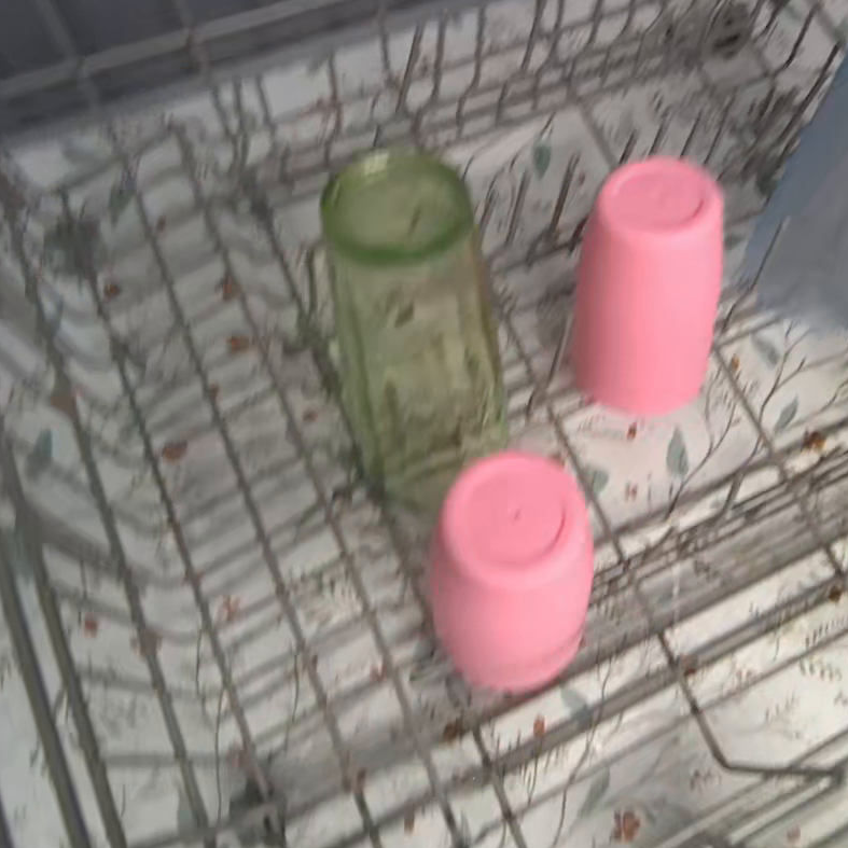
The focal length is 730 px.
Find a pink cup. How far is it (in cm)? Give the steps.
Pixel: (650, 272)
Endpoints: (578, 274), (718, 296)
Apparent size = sqrt((718 - 578)^2 + (296 - 274)^2) = 142 px
Real size ≈ 6.9 cm
Depth = focal length * real size / apparent size = 730 * 6.9 / 142 = 35.5 cm
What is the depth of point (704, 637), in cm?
42.2
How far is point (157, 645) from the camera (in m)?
0.40
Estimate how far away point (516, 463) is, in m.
0.29
